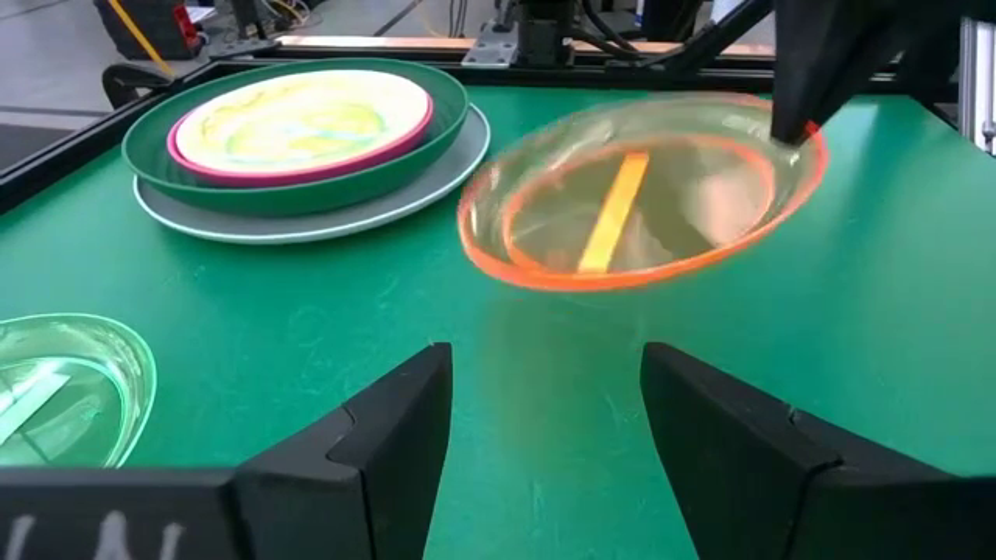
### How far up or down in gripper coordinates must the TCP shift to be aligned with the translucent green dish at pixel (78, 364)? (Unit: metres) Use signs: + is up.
-0.064

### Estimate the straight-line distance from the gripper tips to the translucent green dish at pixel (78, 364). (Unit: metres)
0.254

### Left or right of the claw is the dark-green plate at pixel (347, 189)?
left

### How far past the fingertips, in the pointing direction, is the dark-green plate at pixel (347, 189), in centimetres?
21.5

